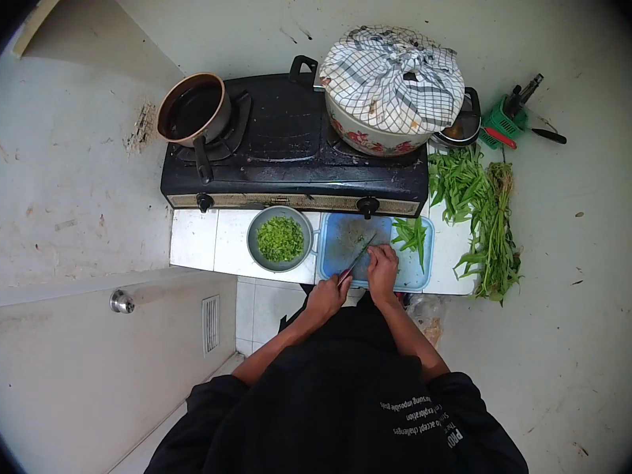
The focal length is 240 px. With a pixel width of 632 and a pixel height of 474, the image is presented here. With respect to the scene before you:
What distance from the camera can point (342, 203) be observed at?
57.5 centimetres

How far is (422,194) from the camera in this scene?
52.9 cm

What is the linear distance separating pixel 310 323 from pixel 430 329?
31.70 inches

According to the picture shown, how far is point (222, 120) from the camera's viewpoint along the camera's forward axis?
50.9 cm

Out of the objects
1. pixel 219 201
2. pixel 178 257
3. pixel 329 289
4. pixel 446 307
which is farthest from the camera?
pixel 446 307

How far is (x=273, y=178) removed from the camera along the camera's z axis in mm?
546

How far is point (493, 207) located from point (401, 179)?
33.1 cm

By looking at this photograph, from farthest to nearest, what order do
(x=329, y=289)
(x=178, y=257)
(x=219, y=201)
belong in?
(x=178, y=257)
(x=219, y=201)
(x=329, y=289)

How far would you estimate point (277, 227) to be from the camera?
0.610 meters

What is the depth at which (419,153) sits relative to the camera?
1.720 ft

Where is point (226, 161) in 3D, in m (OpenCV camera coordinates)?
(-0.222, -0.187, 0.552)

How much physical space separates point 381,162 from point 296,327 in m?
0.409

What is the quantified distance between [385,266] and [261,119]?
0.470 metres

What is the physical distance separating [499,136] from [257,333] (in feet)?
5.427

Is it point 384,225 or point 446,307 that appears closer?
point 384,225

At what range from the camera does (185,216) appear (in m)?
0.688

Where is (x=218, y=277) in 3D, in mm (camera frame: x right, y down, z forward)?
(-544, 222, 1265)

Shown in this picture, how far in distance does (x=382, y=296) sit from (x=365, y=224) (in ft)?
0.649

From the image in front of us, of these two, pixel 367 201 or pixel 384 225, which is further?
pixel 384 225

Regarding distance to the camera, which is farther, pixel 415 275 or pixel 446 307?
pixel 446 307

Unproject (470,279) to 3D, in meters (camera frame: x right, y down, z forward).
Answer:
(0.459, 0.122, 0.609)

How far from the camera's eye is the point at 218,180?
557mm

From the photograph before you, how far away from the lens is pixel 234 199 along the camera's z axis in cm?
59.5
